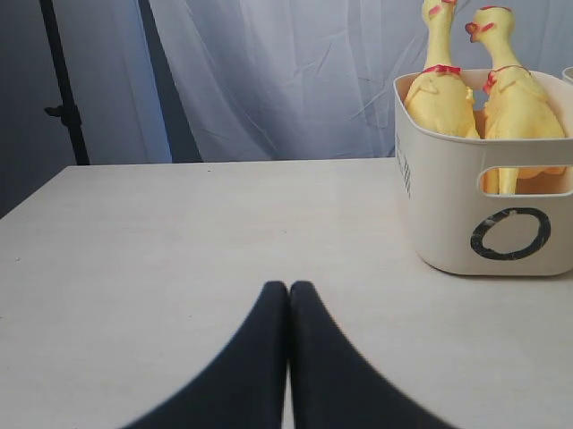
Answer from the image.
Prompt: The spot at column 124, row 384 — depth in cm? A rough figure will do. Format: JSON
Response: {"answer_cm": 34}

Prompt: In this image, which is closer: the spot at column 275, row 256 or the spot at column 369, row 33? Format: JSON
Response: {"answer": "spot at column 275, row 256"}

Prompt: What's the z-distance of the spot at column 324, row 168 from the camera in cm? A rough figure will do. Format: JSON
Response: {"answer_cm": 67}

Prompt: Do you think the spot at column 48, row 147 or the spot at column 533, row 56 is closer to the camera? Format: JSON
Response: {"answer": "spot at column 533, row 56"}

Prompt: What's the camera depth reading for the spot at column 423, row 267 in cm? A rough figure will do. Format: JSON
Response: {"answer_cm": 44}

